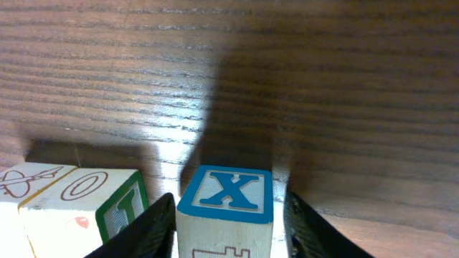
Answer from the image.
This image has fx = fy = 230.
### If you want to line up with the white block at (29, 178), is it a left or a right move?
left

